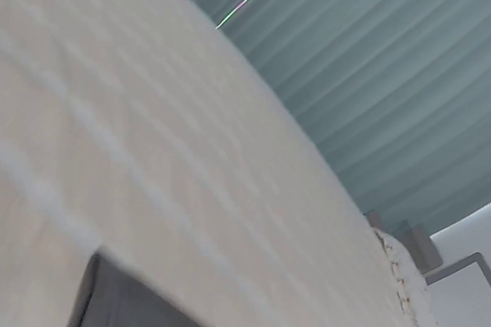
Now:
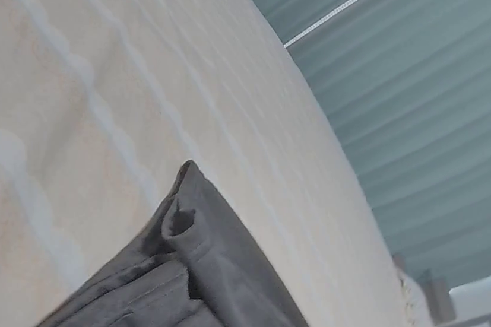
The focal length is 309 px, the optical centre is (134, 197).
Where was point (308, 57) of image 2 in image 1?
[247, 30]
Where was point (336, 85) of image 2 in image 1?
[281, 55]
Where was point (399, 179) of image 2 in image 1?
[362, 138]
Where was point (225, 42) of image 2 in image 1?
[140, 42]
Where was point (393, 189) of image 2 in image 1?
[359, 148]
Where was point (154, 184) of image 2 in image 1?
out of view
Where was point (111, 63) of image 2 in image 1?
out of view
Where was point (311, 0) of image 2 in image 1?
out of view
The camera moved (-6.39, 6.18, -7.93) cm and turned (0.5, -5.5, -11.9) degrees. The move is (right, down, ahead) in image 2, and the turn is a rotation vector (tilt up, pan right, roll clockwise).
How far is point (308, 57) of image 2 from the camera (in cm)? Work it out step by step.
In image 1: (247, 30)
Lens distortion: too large to triangulate
Depth by eye ≈ 132.5 cm
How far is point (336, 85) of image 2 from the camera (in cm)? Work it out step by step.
In image 1: (281, 55)
Lens distortion: too large to triangulate
Depth by eye ≈ 130.9 cm
